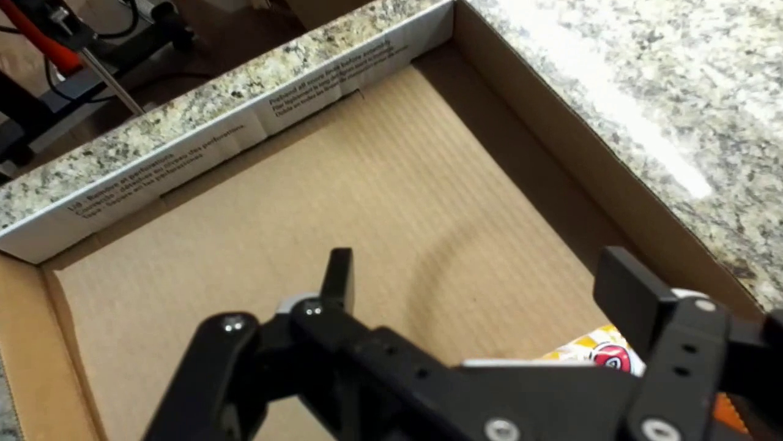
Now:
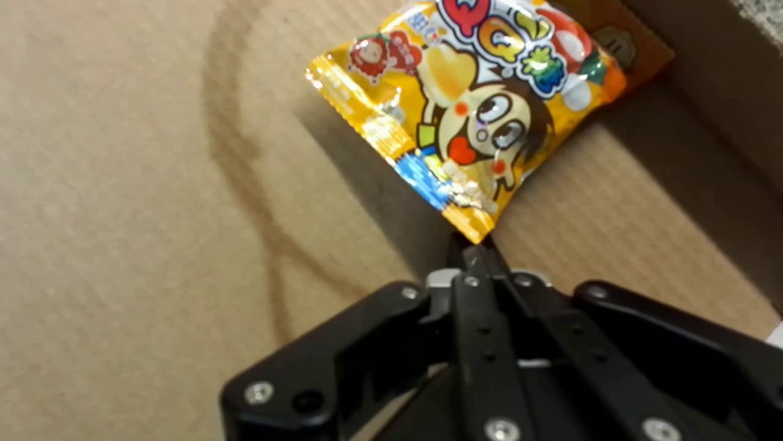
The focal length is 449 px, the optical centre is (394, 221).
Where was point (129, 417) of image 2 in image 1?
out of view
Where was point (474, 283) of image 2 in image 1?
on the gripper
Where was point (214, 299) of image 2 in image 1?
out of view
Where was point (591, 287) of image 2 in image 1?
on the gripper
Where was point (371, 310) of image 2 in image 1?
on the gripper
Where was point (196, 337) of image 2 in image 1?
out of view
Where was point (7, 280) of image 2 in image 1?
out of view
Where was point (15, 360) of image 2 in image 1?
out of view
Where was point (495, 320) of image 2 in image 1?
on the gripper
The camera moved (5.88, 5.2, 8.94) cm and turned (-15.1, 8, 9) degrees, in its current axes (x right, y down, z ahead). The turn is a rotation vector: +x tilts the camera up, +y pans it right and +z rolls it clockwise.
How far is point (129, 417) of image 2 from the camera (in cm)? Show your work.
In image 1: out of view, so can't triangulate
Estimated depth: about 16.1 cm
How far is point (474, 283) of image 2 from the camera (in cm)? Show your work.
In image 1: it moves with the camera, so can't triangulate
Estimated depth: about 12.8 cm
